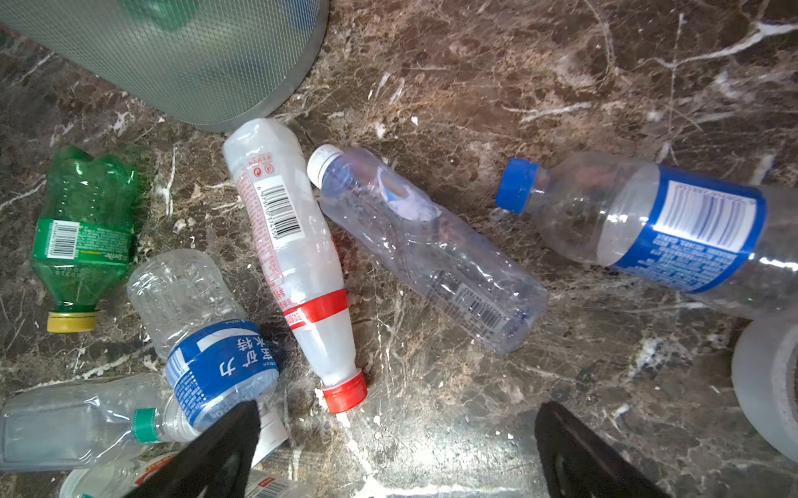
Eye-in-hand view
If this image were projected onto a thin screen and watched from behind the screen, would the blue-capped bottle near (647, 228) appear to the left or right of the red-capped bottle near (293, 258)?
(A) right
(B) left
B
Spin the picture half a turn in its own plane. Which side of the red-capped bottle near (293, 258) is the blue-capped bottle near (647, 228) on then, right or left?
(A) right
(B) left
B
